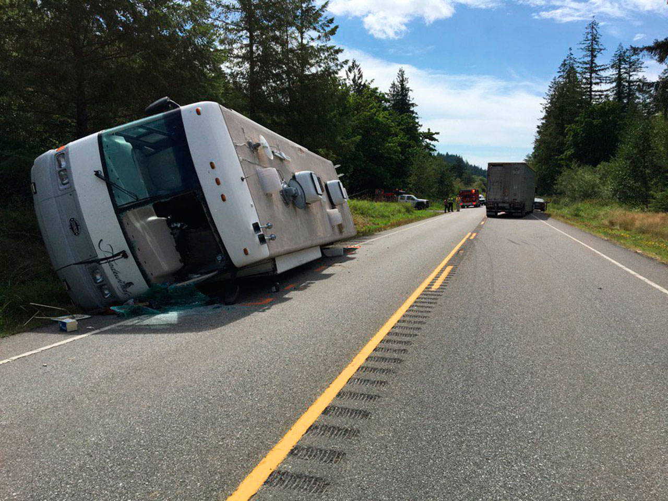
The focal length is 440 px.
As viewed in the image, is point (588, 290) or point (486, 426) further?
point (588, 290)

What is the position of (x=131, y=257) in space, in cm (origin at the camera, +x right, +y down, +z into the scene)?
(-304, 11, 663)

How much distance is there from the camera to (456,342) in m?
4.97

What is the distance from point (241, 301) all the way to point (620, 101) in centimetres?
8437

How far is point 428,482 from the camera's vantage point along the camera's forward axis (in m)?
2.50

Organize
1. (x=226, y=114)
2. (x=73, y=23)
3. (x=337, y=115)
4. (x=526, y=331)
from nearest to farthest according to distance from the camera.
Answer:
(x=526, y=331), (x=226, y=114), (x=73, y=23), (x=337, y=115)

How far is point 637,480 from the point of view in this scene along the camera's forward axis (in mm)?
2533

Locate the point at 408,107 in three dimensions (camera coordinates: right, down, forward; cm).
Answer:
(1333, -2541, 7862)

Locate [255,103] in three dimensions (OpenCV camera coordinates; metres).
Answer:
(-3.25, -6.14, 18.41)

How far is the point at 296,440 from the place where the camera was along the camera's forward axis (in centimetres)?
294

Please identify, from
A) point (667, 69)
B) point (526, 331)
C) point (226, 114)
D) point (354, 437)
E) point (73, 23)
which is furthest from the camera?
point (667, 69)

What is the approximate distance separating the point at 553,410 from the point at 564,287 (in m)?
5.31

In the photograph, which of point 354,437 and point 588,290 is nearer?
point 354,437

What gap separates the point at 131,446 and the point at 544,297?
21.3 feet

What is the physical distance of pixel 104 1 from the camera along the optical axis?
9922 mm

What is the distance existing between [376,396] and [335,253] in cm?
884

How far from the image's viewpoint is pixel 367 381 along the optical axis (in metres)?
3.89

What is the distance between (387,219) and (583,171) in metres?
31.5

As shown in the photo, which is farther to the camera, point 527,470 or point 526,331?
point 526,331

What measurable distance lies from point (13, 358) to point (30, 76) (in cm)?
737

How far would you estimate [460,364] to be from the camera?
4297mm

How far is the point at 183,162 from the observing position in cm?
677

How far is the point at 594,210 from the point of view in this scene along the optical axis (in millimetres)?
33188
